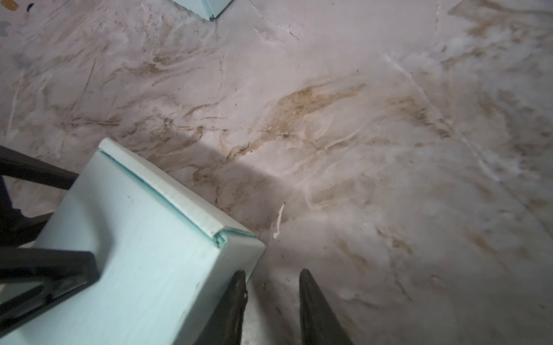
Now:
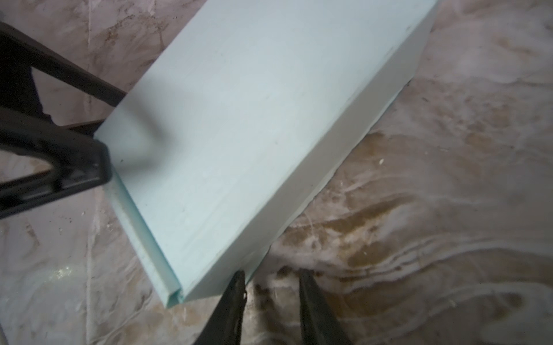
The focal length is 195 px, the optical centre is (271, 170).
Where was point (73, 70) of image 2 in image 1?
moved
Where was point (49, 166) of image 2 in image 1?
moved
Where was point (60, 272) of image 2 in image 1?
out of view
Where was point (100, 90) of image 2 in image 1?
moved
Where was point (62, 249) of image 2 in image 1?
out of view
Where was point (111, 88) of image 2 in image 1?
moved
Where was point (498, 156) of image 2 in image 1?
out of view
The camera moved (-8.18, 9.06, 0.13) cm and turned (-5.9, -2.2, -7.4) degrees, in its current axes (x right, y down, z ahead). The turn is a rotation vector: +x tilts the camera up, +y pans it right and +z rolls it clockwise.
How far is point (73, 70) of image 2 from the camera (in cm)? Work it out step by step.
In image 1: it moved, so can't triangulate
Depth ≈ 11.0 cm
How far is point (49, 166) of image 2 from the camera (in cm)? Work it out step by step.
In image 1: it moved, so can't triangulate
Depth ≈ 6.8 cm
